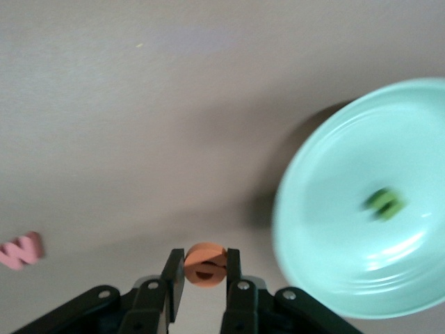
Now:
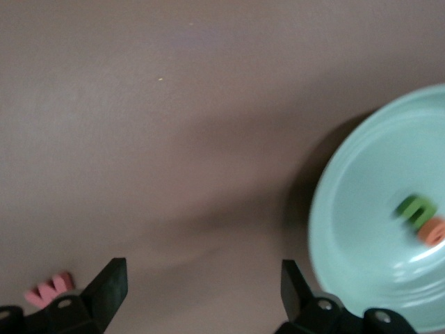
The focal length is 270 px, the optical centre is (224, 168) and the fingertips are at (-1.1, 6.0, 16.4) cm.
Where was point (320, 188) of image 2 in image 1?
[290, 173]
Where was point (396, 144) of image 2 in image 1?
[374, 135]
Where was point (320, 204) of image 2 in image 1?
[290, 189]
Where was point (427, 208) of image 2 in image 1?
[397, 202]
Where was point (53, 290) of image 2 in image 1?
[20, 249]
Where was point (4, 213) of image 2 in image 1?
out of view
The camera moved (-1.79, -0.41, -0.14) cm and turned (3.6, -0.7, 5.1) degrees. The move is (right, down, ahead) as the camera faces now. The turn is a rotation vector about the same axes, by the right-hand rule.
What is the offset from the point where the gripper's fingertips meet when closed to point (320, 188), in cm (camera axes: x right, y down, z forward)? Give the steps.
Match in image 1: (290, 173)
Lens distortion: small
With the camera's turn undone = (290, 173) rotated by (-3.6, 0.7, -5.1) degrees = (295, 184)
Shift in x = 295 − 320 = -25 px
Pixels from centre = 295 − 224 = 71 px
Depth = (focal length × move right − pixels from centre × move ahead) ÷ shift = (270 × (-1.79) − 71 × (-0.14)) ÷ (-25) = (-483.3 − (-9.94)) ÷ (-25) = -473.36 ÷ (-25) = 18.9 cm
Right of the camera = (x − centre x) × depth ÷ focal length = (320 − 224) × 18.9 ÷ 270 = 6.7 cm
Down from the camera = (y − centre y) × depth ÷ focal length = (188 − 168) × 18.9 ÷ 270 = 1.4 cm
From the fingertips = (right, down, depth) − fingertips = (6.7, 1.4, 18.9) − (-1.1, 6.0, 16.4) = (7.8, -4.6, 2.5) cm
Between the fingers? no
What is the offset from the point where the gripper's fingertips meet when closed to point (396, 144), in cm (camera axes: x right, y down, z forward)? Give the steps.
Match in image 1: (374, 135)
Lens distortion: small
With the camera's turn undone = (374, 135) rotated by (-3.6, 0.7, -5.1) degrees = (374, 139)
Shift in x = 374 − 396 = -22 px
Pixels from centre = 374 − 224 = 150 px
Depth = (focal length × move right − pixels from centre × move ahead) ÷ shift = (270 × (-1.79) − 150 × (-0.14)) ÷ (-22) = (-483.3 − (-21)) ÷ (-22) = -462.3 ÷ (-22) = 21.0 cm
Right of the camera ≈ 13.6 cm
Down from the camera ≈ -1.9 cm
From the fingertips = (right, down, depth) − fingertips = (13.6, -1.9, 21.0) − (-1.1, 6.0, 16.4) = (14.7, -7.9, 4.6) cm
Between the fingers? no
